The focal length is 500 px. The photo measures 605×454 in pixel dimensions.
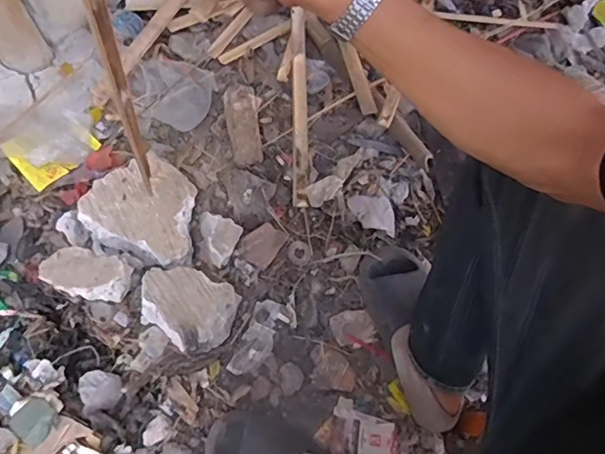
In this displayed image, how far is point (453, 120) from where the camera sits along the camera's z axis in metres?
0.40

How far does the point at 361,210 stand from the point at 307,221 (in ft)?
0.34

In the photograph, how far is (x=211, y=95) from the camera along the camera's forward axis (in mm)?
1012

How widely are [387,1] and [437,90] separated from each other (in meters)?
0.08

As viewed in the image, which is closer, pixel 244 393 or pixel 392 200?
pixel 244 393

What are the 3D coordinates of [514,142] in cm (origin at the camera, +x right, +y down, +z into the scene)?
(16.9, -6.8, 39.7)

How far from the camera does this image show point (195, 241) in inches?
36.49

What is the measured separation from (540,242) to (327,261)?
0.45 m

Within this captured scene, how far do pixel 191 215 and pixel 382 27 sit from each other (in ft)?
1.99

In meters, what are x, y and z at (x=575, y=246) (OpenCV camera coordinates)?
(0.262, 0.019, 0.478)

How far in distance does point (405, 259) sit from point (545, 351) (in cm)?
36.3

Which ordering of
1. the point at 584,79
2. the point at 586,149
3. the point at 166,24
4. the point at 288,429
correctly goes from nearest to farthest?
the point at 586,149
the point at 584,79
the point at 288,429
the point at 166,24

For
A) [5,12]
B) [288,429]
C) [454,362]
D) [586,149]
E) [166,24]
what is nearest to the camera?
[586,149]

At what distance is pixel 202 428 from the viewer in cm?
80.0

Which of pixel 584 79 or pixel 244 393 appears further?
pixel 244 393

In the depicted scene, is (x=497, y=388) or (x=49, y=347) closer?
(x=497, y=388)

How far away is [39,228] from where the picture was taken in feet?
3.12

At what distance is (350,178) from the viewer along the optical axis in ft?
3.08

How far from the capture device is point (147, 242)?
0.88m

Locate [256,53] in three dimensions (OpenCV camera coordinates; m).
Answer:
(-0.100, -0.373, 1.074)

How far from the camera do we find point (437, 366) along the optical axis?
0.69 meters

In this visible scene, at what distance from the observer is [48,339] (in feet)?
2.77

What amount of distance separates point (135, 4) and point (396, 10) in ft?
2.92
